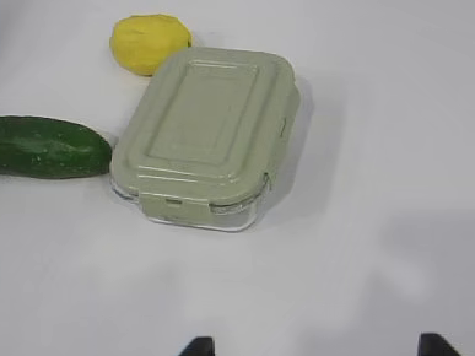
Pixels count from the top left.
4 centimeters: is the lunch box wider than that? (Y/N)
Y
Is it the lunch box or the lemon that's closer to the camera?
the lunch box
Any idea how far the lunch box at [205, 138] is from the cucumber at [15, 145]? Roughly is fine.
~15 centimeters
